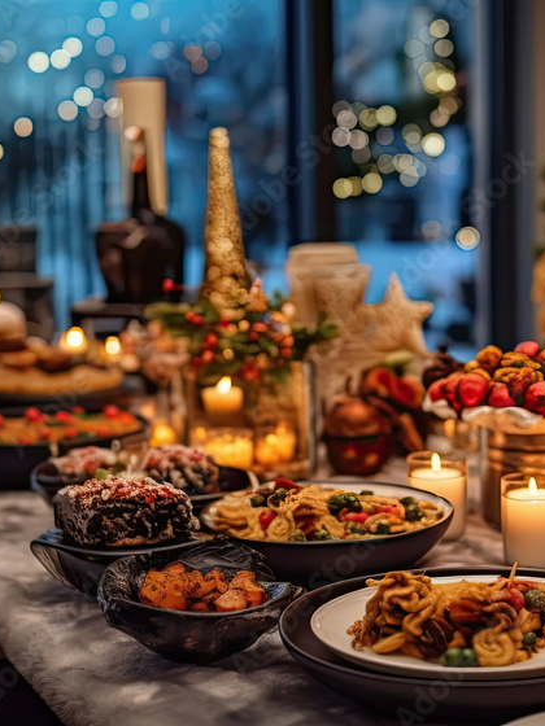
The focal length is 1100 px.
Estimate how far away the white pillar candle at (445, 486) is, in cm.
169.3
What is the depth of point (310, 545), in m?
1.41
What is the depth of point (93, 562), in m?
1.40
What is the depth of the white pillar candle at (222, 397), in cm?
200.4
